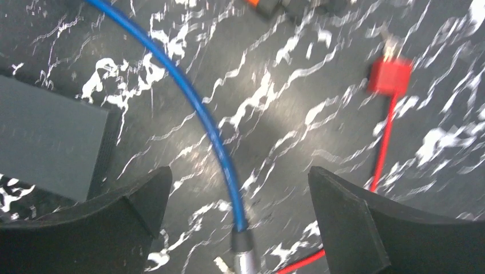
To fit around the red block seen at (391, 71), the fingers should spread 3.6cm.
